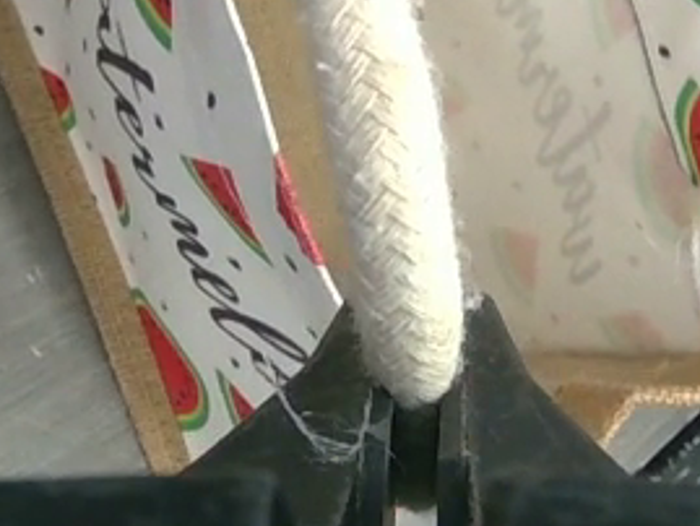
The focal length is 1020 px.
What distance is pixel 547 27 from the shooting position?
0.962 ft

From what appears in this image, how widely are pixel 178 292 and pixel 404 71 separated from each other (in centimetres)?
18.3

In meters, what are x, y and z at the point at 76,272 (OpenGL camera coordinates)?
(-0.084, -0.002, -0.322)

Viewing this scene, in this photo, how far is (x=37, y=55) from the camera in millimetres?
286

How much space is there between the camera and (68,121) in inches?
11.16

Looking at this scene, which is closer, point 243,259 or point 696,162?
point 243,259

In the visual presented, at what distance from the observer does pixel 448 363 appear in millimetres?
103

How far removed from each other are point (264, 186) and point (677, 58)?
0.136 m

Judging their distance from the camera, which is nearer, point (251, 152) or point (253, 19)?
point (251, 152)

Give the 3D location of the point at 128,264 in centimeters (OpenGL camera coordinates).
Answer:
(-6.1, 0.0, -28.9)

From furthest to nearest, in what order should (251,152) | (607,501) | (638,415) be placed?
1. (638,415)
2. (251,152)
3. (607,501)

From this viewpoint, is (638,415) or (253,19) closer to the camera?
(253,19)

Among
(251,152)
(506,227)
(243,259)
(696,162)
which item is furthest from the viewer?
(506,227)

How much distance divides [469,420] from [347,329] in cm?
3.0

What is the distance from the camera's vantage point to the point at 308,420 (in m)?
0.095

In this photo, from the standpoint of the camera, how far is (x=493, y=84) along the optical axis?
316 millimetres

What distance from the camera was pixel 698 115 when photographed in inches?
10.79

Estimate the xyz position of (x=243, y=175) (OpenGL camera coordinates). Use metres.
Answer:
(-0.021, 0.017, -0.202)

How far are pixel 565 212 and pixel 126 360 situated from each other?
5.62 inches

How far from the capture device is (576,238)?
31.6cm

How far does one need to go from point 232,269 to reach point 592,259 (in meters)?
0.134

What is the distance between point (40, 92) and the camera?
0.293 m

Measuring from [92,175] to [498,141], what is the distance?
0.411 ft
